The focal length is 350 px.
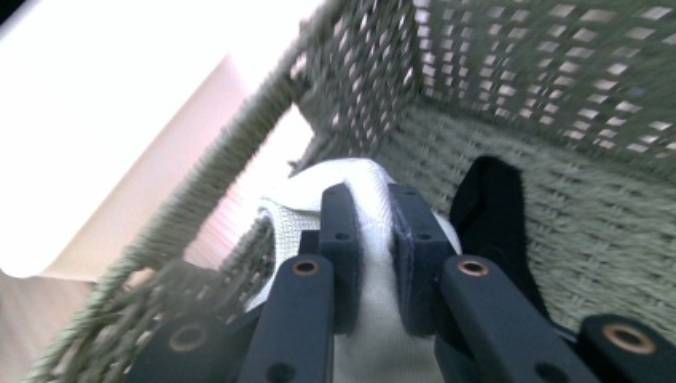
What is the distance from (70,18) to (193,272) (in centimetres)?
38.8

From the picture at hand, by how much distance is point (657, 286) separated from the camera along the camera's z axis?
158 millimetres

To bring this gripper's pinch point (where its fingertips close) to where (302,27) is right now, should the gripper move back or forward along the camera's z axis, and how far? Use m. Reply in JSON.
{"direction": "forward", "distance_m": 0.023}

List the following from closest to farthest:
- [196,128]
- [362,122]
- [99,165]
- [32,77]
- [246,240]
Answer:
[246,240]
[362,122]
[196,128]
[99,165]
[32,77]

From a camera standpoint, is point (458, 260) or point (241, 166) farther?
point (241, 166)

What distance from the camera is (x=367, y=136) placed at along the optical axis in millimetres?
209

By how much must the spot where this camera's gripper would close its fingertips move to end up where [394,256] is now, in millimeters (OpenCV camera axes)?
(6, 11, -20)

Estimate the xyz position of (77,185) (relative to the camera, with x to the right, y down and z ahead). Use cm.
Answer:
(-22.2, -0.4, 29.3)

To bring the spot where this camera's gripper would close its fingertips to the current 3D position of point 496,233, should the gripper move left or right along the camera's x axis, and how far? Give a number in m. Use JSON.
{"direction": "right", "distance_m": 0.068}

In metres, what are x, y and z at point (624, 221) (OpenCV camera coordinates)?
(0.144, 0.016, 0.172)

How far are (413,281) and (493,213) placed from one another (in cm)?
10.7

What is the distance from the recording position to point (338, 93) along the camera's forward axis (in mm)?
167

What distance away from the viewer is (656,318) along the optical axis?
0.15 meters

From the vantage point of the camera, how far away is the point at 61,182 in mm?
292

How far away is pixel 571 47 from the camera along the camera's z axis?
151 millimetres

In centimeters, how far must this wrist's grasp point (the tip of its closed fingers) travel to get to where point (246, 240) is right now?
7.3

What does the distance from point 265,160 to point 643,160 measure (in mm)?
232

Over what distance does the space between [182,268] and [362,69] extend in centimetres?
12.3

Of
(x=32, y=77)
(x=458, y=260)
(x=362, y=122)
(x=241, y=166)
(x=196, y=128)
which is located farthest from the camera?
(x=32, y=77)

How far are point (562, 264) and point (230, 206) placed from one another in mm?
214

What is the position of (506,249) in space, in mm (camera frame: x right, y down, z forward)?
(80, 28, 163)

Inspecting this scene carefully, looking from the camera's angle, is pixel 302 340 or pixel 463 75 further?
pixel 463 75

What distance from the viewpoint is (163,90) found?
0.32 metres

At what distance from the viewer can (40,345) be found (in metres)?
0.27

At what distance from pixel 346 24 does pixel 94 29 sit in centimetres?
34.6

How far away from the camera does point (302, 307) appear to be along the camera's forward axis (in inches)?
2.45

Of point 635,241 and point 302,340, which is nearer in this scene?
point 302,340
